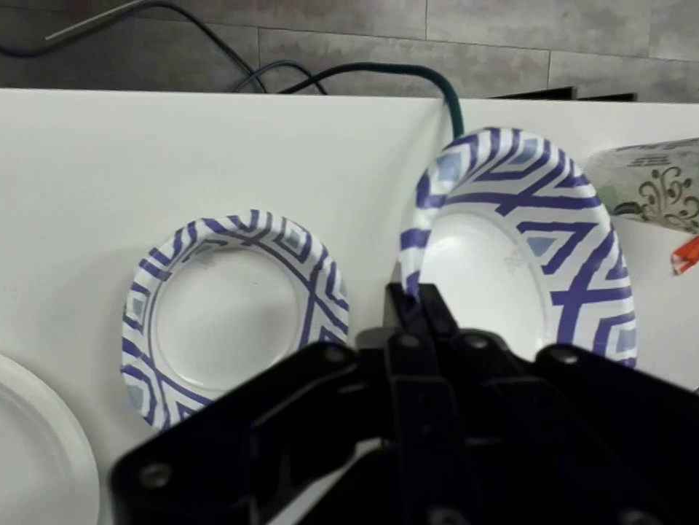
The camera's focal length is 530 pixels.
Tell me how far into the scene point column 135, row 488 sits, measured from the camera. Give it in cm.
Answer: 7.9
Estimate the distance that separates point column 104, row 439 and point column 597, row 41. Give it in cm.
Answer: 181.9
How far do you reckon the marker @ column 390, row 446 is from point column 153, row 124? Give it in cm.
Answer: Can't see any marker.
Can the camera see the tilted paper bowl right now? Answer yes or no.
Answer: Yes.
